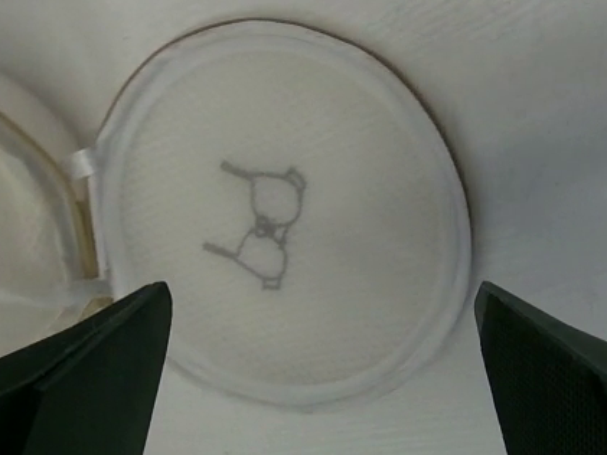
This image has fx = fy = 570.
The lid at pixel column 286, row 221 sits 23.0 cm from the camera.
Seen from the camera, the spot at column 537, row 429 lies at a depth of 10.5 cm.
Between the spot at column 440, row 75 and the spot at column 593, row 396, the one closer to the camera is the spot at column 593, row 396.
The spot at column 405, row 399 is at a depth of 24.0 cm.
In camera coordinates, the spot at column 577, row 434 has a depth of 8.8 cm.
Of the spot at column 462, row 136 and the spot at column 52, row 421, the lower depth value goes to the spot at column 52, row 421.
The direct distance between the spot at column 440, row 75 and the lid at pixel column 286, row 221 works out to 8.3 cm.
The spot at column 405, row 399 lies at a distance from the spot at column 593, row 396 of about 16.5 cm.
